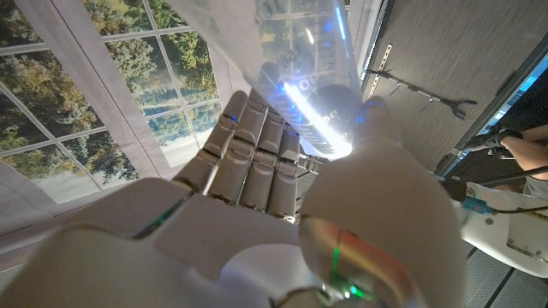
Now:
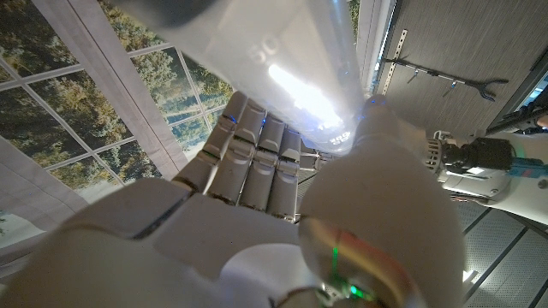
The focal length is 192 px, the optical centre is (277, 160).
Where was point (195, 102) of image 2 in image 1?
[175, 96]
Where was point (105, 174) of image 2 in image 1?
[70, 164]
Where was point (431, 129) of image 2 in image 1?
[408, 141]
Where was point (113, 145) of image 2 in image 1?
[80, 134]
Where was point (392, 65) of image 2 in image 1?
[377, 77]
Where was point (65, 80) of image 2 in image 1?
[25, 59]
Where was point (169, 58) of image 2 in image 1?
[149, 47]
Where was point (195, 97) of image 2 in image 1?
[176, 90]
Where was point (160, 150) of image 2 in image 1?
[134, 143]
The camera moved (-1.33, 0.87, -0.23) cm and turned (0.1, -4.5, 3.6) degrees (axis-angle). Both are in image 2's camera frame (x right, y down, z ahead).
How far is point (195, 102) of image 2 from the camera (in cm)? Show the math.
Same point in image 1: (175, 96)
Lens distortion: small
Corrected for the turn = (175, 96) rotated by (-0.1, 4.5, -3.6) degrees = (190, 105)
Parallax in x = 190 - 195 = -5 px, too small to triangulate
Estimated depth ≈ 60.8 cm
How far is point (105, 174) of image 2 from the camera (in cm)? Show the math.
Same point in image 1: (70, 164)
Lens distortion: small
Corrected for the turn = (70, 164) rotated by (-0.1, 4.5, -3.6) degrees = (101, 176)
Parallax in x = 101 - 105 = -4 px, too small to triangulate
Estimated depth ≈ 60.6 cm
